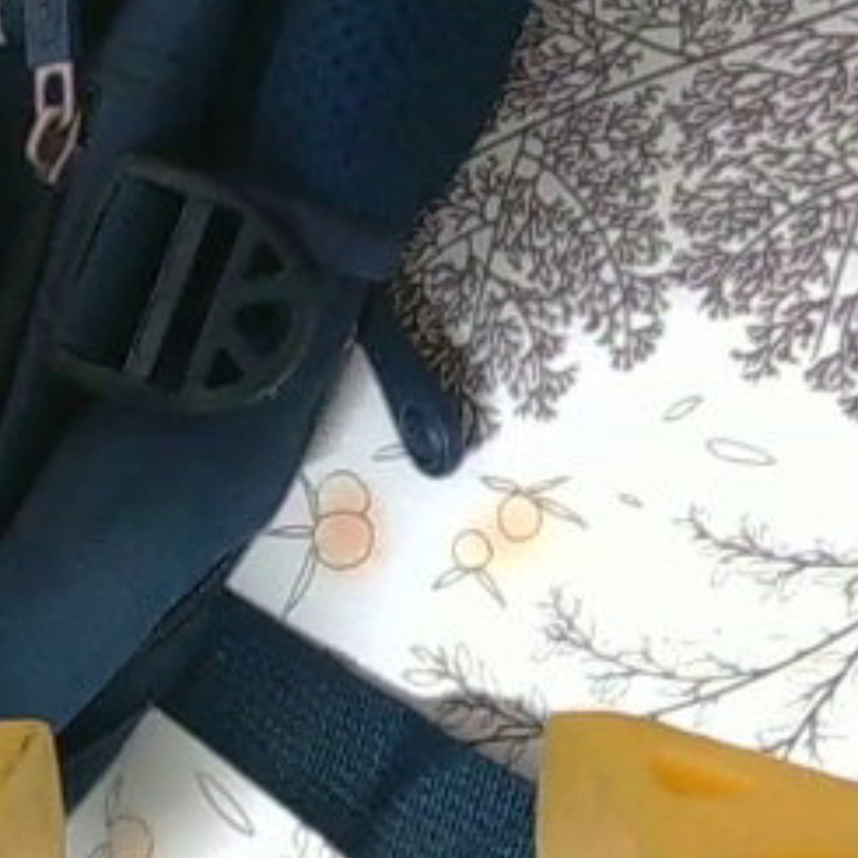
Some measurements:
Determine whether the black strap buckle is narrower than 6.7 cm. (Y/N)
Y
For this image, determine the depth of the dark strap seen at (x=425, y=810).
19.5 cm
